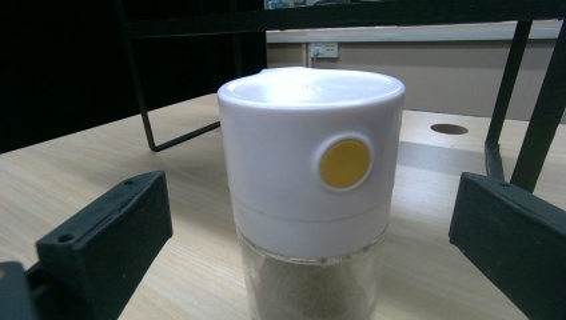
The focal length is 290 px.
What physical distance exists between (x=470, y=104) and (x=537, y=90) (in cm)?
25.6

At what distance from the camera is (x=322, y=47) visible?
174.7cm

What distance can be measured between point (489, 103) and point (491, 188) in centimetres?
166.6

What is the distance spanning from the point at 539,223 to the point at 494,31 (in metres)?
1.612

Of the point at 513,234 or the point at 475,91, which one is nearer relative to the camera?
the point at 513,234

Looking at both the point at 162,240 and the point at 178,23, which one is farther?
the point at 178,23

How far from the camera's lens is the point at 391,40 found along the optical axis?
1.518m

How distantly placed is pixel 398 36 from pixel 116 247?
5.572 ft

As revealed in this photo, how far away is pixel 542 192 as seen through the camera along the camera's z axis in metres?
0.338

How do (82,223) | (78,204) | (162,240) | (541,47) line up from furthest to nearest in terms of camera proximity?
1. (541,47)
2. (78,204)
3. (162,240)
4. (82,223)

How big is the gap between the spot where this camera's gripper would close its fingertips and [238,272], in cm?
17.6

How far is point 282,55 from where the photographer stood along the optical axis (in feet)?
6.187

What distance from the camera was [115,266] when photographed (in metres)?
0.066

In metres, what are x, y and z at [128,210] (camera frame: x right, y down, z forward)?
(-0.038, 0.012, 0.071)

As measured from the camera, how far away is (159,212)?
86 millimetres

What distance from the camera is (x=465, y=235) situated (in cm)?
8.6

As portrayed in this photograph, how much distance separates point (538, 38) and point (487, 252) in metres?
1.635

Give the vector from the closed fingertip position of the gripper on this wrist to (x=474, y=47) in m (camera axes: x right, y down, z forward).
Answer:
(0.898, -0.539, 1.247)

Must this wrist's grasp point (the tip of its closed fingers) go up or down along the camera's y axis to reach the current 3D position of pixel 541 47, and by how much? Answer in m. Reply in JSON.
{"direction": "up", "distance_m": 0.488}

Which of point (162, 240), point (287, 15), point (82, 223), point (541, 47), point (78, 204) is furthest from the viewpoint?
point (541, 47)

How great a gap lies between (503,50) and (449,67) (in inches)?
8.72

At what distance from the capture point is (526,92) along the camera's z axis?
1.319m

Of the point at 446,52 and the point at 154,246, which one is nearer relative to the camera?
the point at 154,246

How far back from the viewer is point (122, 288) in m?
0.069

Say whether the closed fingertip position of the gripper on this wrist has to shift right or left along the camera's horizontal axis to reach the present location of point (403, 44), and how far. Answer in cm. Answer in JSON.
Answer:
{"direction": "right", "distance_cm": 62.6}

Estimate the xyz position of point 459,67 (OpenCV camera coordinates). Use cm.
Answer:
(87.5, -45.7, 142.2)

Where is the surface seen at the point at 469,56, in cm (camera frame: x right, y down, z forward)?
(89.7, -49.7, 138.3)
